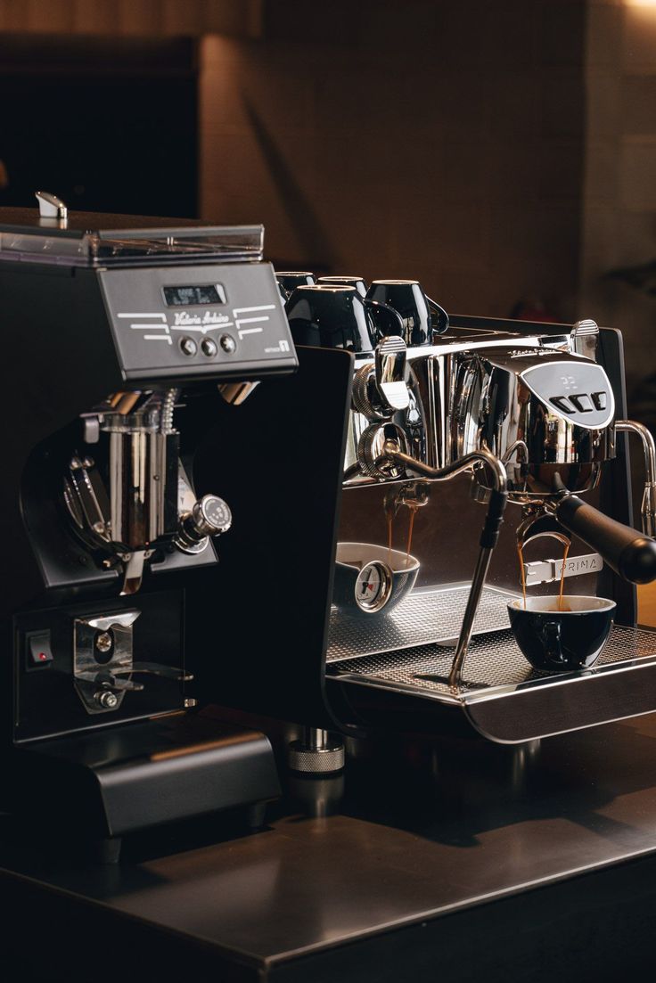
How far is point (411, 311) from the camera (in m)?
2.455
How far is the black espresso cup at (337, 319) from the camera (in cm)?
234.9
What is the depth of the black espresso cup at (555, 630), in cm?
236.1
